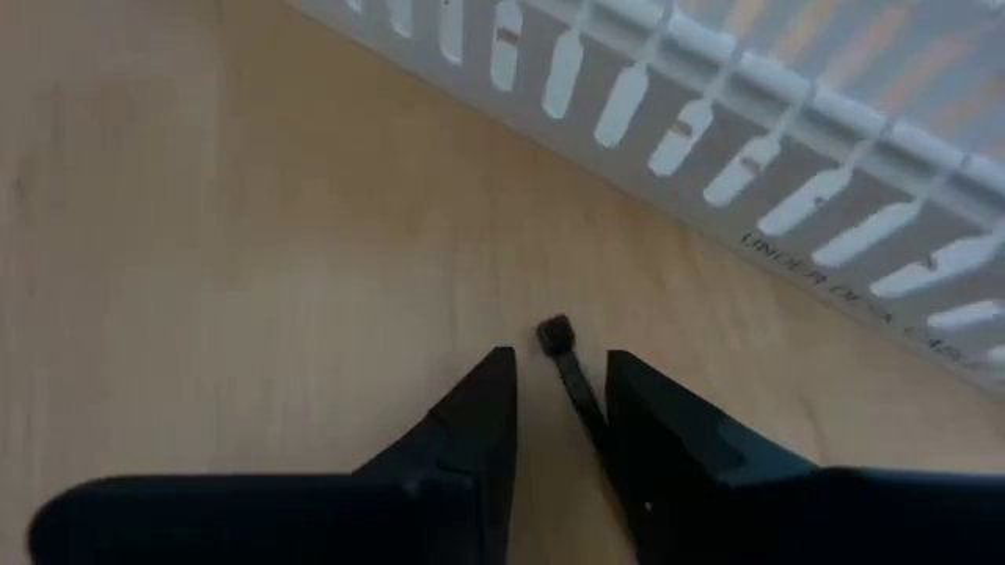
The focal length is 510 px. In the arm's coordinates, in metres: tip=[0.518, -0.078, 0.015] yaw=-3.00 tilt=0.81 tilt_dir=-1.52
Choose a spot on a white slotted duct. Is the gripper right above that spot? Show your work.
White slotted duct: pixel (793, 118)
Going straight down, the gripper lands at: (551, 379)
Error right in the image ≈ 0.036 m
Error up in the image ≈ 0.034 m
Image right, in the arm's axes = (cos(yaw), sin(yaw)) = (cos(-3.00), sin(-3.00)) = (-0.990, -0.141)
Image up, in the arm's axes = (-sin(yaw), cos(yaw)) = (0.141, -0.990)
Move = error right × image right + error up × image up = 0.036 × (-0.990, -0.141) + 0.034 × (0.141, -0.990) = (-0.031, -0.039) m
Goal = tip + move = (0.518, -0.078) + (-0.031, -0.039) = (0.487, -0.117) m
Length of the move = √((-0.031)² + (-0.039)²) = 0.050 m
Lined up (within 0.02 m)? 0.050 ≥ 0.02, so no
